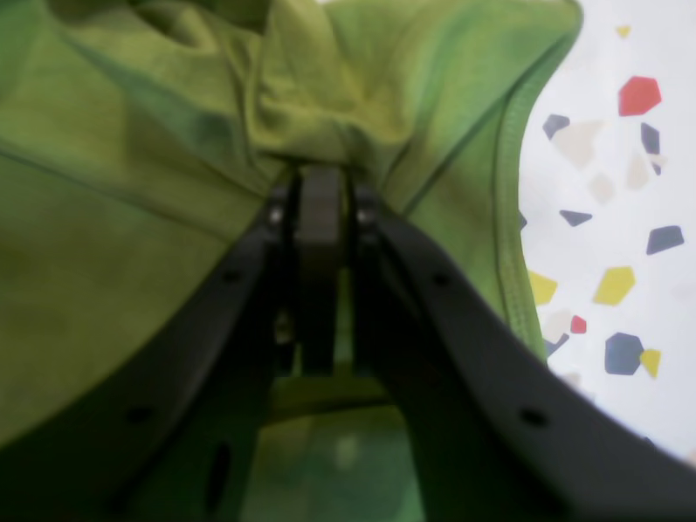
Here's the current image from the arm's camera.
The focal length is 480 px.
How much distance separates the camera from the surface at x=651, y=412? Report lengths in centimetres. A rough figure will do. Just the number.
16

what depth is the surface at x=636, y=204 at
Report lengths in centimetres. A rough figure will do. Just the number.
15

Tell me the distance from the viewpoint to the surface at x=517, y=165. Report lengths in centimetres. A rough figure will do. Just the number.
14

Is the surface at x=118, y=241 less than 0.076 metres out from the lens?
nope

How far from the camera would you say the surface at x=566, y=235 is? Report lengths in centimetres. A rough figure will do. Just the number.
15

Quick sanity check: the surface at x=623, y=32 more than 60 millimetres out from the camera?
yep

